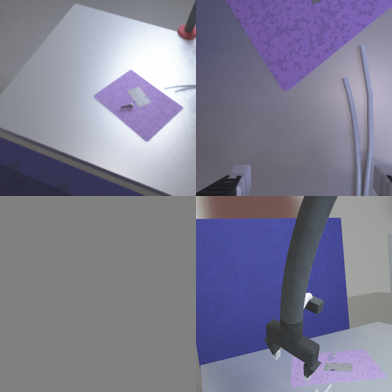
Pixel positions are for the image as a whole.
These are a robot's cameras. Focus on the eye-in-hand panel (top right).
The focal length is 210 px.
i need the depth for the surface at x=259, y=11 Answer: About 31.7 cm.
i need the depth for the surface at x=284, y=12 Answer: About 29.7 cm.
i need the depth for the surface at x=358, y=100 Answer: About 23.0 cm.
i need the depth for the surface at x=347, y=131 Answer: About 22.7 cm.
